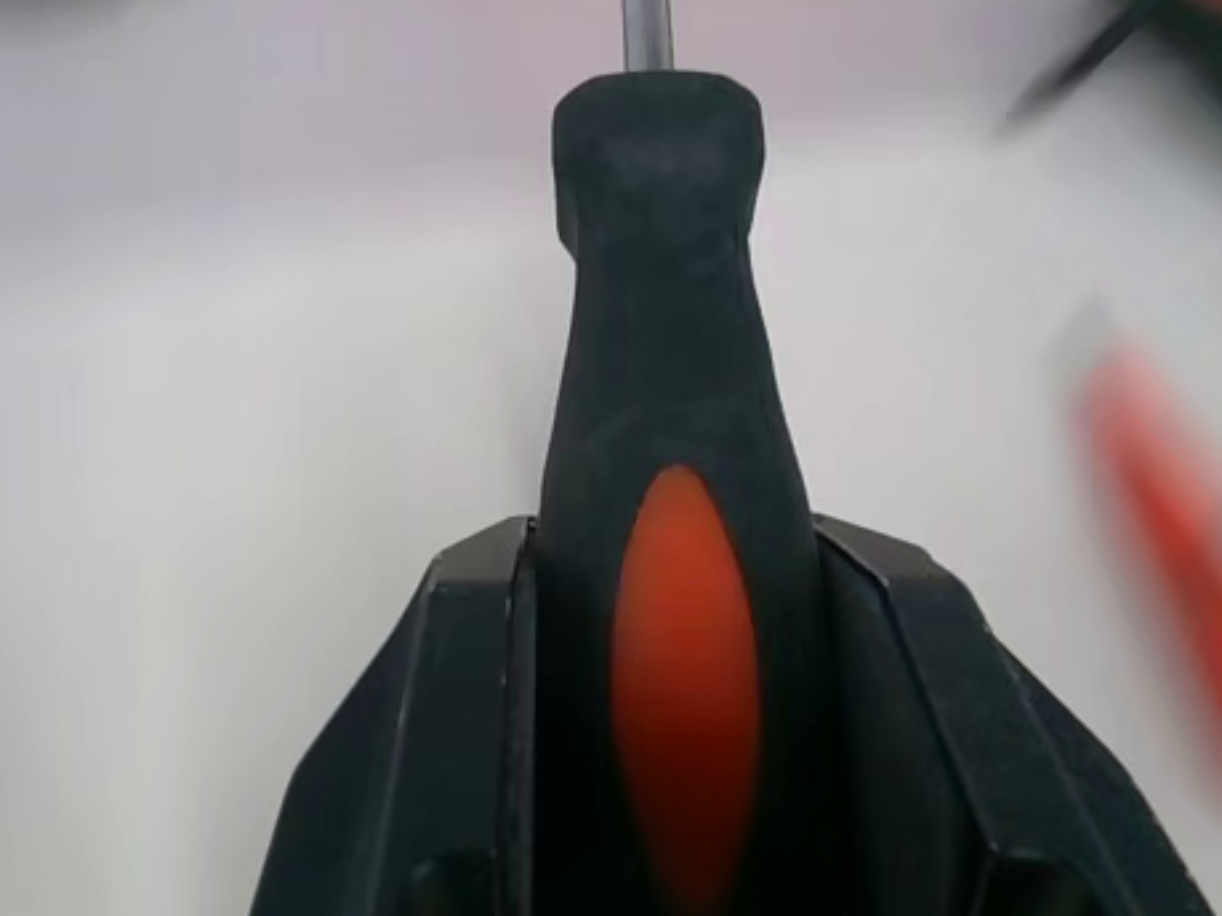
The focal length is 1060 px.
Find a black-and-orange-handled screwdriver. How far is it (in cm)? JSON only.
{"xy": [682, 733], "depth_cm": 7.4}
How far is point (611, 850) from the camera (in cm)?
7.4
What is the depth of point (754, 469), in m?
0.083
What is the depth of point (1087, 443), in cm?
21.3
